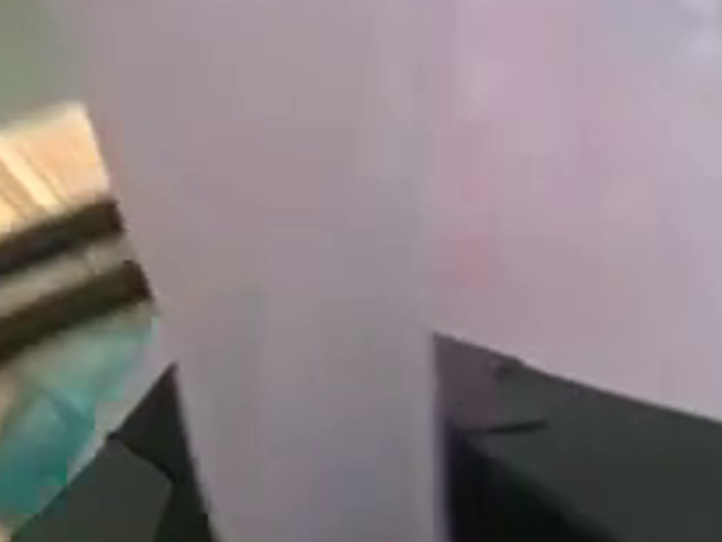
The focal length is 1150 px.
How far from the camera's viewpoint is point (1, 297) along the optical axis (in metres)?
0.638

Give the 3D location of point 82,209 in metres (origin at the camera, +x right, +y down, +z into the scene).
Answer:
(-0.173, -0.038, 0.690)

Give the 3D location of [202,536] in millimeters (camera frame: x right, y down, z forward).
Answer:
(-9, 15, 64)

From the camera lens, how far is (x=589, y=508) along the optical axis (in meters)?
0.058

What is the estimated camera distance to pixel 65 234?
67.6cm

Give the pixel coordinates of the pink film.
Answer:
(258, 346)

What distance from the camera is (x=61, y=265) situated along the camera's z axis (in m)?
0.665

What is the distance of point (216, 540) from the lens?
0.065 metres

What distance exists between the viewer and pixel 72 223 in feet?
2.239

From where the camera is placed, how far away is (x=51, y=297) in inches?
25.21

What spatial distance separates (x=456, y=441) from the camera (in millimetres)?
71
